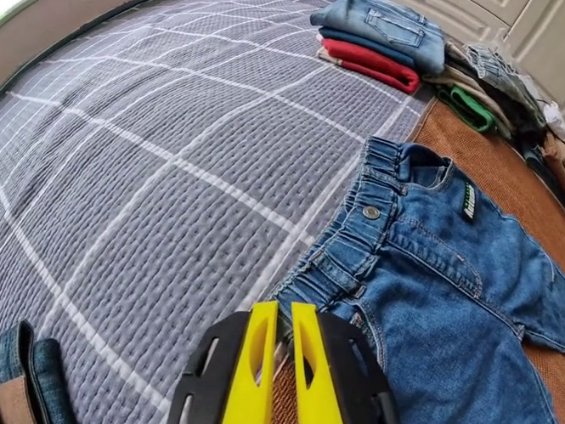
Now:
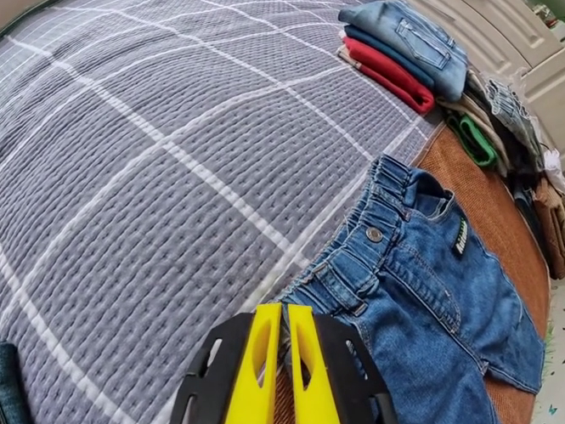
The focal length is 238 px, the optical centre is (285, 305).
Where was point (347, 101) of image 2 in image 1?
[334, 96]
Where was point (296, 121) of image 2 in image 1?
[287, 122]
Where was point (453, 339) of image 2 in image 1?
[478, 304]
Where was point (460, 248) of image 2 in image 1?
[469, 213]
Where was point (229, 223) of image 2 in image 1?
[237, 215]
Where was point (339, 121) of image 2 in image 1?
[328, 114]
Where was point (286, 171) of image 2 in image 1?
[283, 164]
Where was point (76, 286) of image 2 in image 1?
[110, 284]
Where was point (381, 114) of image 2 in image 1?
[369, 101]
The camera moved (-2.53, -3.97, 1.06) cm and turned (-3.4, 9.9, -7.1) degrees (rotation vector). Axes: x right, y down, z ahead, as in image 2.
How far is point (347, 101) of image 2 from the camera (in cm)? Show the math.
Same point in image 1: (334, 96)
Lens distortion: too large to triangulate
Estimated depth ≈ 30.1 cm
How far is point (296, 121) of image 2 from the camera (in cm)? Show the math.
Same point in image 1: (287, 122)
Lens distortion: too large to triangulate
Estimated depth ≈ 25.3 cm
